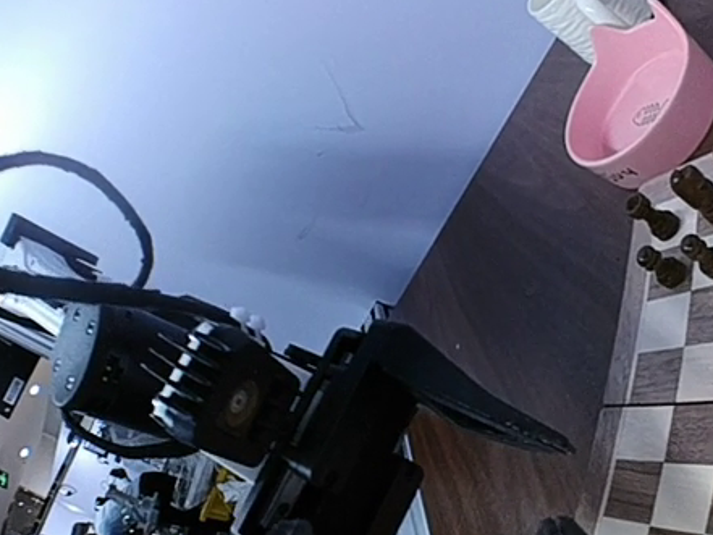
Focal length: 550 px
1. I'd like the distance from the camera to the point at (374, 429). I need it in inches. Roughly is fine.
9
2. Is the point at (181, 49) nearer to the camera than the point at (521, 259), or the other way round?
point at (521, 259)
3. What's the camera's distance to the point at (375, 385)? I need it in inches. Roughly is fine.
9
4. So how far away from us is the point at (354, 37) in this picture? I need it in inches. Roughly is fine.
25
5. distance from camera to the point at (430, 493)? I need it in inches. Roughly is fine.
17
